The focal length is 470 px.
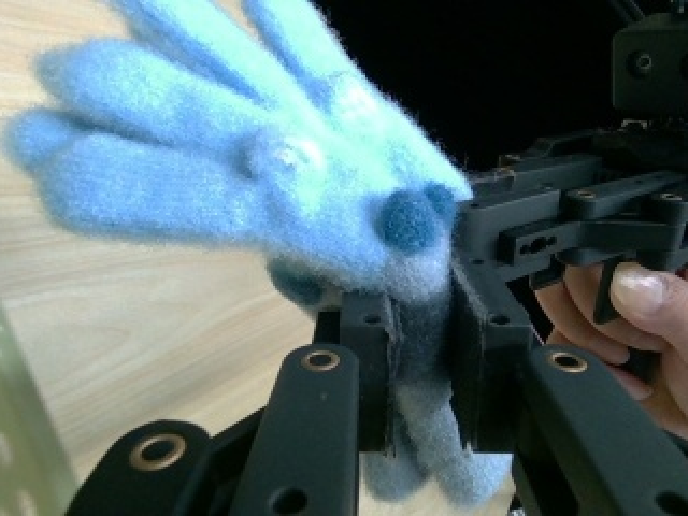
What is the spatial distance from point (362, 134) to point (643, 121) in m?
0.138

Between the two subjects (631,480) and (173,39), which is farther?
(173,39)

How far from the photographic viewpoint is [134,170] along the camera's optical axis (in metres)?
0.079

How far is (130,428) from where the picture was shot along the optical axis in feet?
0.674

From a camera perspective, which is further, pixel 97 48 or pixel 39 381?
pixel 39 381

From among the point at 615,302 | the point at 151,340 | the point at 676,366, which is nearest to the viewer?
the point at 615,302

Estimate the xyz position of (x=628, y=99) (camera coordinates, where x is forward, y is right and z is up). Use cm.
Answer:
(16.6, 10.6, 5.9)

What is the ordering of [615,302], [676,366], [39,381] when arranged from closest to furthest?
[615,302] < [676,366] < [39,381]

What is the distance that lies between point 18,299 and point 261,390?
0.394 feet

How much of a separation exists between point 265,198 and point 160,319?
184 mm

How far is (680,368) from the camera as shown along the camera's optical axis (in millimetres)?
170

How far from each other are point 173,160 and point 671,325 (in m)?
0.159

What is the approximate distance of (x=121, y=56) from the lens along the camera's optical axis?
0.086 metres

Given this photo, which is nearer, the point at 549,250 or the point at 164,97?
the point at 164,97

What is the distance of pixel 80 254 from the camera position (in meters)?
0.234

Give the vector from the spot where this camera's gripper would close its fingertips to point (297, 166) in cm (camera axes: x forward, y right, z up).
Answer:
(-3.0, -2.5, 2.4)

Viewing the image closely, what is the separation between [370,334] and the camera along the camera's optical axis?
7.0cm

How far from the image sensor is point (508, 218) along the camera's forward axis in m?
0.123

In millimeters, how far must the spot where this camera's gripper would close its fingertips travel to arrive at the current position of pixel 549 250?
44

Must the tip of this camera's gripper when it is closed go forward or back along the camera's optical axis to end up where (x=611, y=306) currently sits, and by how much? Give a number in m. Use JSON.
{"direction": "forward", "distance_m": 0.044}

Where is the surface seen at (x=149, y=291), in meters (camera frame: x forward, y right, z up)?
(0.247, -0.100, -0.017)

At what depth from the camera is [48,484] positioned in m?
0.109

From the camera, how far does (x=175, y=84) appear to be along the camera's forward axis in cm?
8.6

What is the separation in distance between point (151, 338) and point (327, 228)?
0.182 meters

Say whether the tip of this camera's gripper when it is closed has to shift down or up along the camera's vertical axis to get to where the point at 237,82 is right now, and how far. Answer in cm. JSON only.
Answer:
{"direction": "up", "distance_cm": 4.0}

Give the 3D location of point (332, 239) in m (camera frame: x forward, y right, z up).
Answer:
(0.083, -0.002, 0.003)

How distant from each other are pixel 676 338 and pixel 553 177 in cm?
7.0
